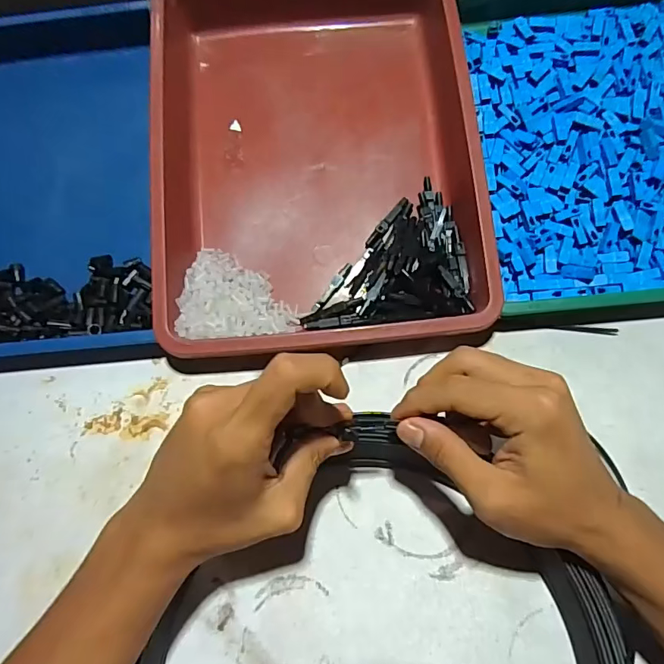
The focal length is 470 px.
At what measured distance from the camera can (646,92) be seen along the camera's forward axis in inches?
16.07

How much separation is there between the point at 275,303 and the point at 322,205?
0.101 meters

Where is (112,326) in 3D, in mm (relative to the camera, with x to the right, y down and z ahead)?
(-181, -5, 394)

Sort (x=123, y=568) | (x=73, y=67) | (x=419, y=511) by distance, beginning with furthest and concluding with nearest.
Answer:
1. (x=73, y=67)
2. (x=419, y=511)
3. (x=123, y=568)

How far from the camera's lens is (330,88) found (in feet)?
1.464

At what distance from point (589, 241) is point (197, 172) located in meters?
0.349

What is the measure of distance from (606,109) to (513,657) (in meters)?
0.431

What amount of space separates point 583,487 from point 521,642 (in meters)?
0.110

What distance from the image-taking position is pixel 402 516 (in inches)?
12.12

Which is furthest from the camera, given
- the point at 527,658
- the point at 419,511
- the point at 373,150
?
the point at 373,150

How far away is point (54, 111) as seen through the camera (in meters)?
0.473

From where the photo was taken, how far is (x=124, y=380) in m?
0.384

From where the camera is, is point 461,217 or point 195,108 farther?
point 195,108

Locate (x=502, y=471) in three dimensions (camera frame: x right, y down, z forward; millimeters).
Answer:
(85, 69, 230)

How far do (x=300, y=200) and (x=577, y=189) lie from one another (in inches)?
9.66

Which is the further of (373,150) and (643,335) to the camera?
(373,150)

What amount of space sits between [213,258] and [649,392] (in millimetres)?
365

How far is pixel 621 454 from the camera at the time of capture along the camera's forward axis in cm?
32.0

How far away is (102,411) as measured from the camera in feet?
1.212

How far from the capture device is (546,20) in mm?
439

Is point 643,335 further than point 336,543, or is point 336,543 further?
point 643,335

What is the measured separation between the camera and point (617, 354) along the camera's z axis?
0.366 metres

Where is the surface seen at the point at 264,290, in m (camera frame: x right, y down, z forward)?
(-0.058, -0.036, 0.406)
